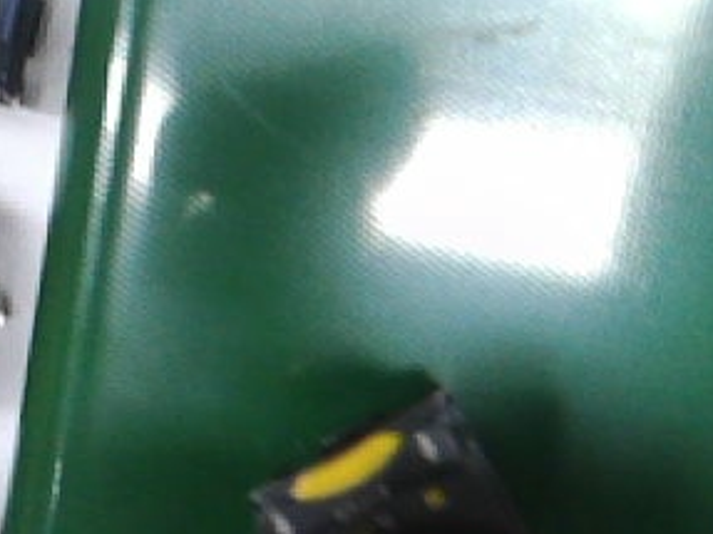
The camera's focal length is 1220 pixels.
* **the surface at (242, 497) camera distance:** 0.17 m
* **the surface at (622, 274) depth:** 0.17 m
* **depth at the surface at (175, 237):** 0.17 m
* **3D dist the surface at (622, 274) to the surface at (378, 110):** 0.04 m
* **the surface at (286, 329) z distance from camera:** 0.17 m
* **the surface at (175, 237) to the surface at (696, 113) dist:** 0.07 m
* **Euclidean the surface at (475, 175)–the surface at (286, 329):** 0.03 m
